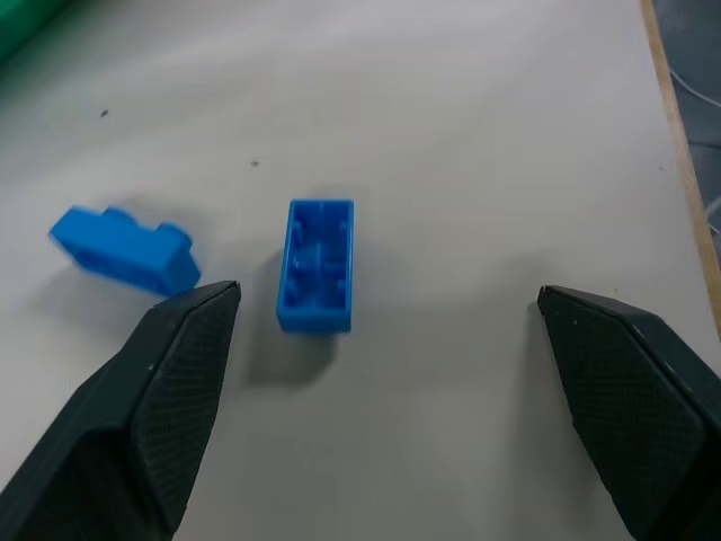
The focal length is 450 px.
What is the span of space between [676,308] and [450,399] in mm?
61

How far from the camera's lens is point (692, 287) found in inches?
4.28

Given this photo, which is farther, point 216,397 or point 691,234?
point 691,234

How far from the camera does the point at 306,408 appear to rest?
9.9 cm

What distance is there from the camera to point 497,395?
9.9cm

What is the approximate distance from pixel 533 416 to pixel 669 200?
0.07 m

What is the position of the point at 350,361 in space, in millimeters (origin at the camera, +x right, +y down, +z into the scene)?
(-2, 21, 104)

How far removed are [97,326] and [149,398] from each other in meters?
0.07

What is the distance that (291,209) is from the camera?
4.38 inches

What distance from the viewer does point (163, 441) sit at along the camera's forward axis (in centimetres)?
6.3

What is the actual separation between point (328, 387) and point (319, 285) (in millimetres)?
23

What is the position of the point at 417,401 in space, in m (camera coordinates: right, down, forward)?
(0.013, 0.029, 0.098)

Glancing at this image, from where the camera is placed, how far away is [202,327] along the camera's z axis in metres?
0.08

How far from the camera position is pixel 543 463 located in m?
0.09

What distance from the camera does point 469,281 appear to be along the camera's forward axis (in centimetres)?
11.3

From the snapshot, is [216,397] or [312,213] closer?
[216,397]

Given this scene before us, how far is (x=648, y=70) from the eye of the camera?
15.1 cm

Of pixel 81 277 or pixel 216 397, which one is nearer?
pixel 216 397

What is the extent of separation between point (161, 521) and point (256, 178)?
95 mm

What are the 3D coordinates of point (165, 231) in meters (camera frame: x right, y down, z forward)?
(-0.047, -0.010, 0.107)

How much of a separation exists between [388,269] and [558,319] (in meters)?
0.04
